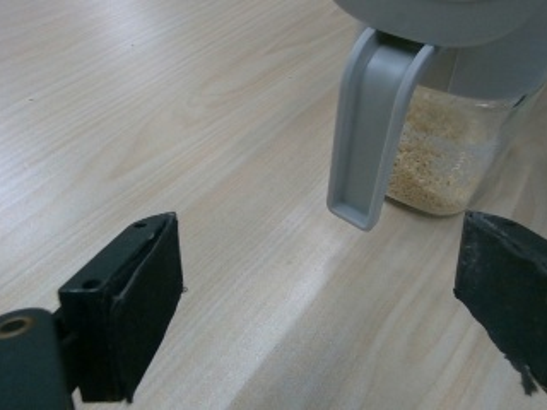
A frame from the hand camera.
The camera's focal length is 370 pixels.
Q1. In this picture, how far from the camera is the jar at <450, 161>? A rough figure will do. Use a full sentence.
A1. The distance from the camera to the jar at <450, 161> is 150mm.

Q2. In this picture, how far from the camera is the spot at pixel <245, 70>? A rough figure will do. Use a full sentence.
A2. The distance from the camera to the spot at pixel <245, 70> is 279mm.

Q3. In this picture, how far from the camera is the spot at pixel <363, 113>? A rough figure will do. Use a full sentence.
A3. The distance from the camera to the spot at pixel <363, 113> is 121mm.

Q4. In this picture, how far from the camera is the spot at pixel <214, 43>? A rough figure will do. Use a full sentence.
A4. The distance from the camera to the spot at pixel <214, 43> is 311mm.

Q5. In this picture, how far from the camera is the spot at pixel <308, 137>? A rough figure will do. Use a full sentence.
A5. The distance from the camera to the spot at pixel <308, 137> is 224mm.

Q6. In this picture, how far from the camera is the spot at pixel <385, 29>? A rough figure will do. Use a full sentence.
A6. The distance from the camera to the spot at pixel <385, 29> is 109mm.

Q7. Where along the depth axis is the spot at pixel <435, 219>, counting from the camera? A rough figure will do. Use a full sentence.
A7. Relative to the camera, the spot at pixel <435, 219> sits at a depth of 177mm.

